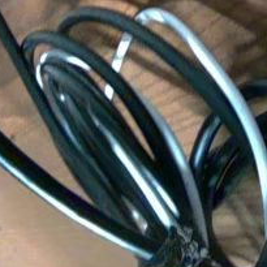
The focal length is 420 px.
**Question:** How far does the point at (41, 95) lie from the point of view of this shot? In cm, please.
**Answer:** 14.0 centimetres

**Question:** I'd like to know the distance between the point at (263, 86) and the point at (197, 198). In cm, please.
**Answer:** 3.5 centimetres

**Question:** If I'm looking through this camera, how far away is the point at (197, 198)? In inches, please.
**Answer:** 4.4 inches

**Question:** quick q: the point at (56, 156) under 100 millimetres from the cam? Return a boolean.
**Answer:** false

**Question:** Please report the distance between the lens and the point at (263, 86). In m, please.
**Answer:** 0.097 metres

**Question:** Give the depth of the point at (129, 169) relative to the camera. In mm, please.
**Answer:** 114 millimetres

